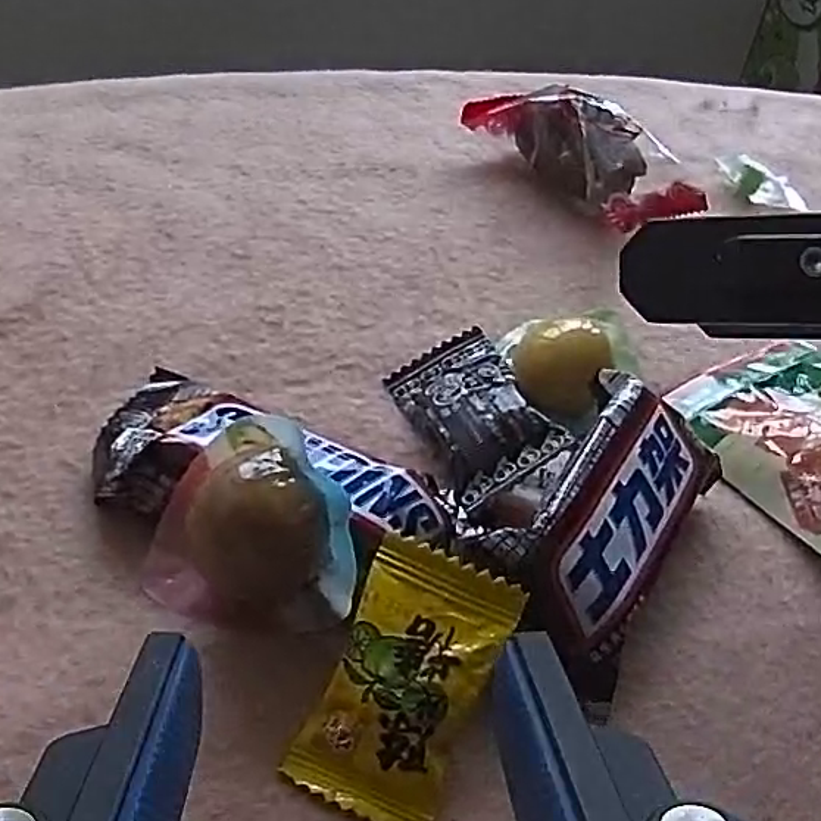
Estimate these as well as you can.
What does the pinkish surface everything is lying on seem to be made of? It looks like a soft, fuzzy fabric.
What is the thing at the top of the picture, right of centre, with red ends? It's a dark sweet or snack in a clear wrapper with red twisted ends.
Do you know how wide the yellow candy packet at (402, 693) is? 0.025 metres
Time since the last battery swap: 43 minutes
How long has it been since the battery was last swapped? 43 minutes
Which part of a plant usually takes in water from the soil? The roots
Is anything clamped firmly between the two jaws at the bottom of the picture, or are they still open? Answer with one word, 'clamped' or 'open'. Open
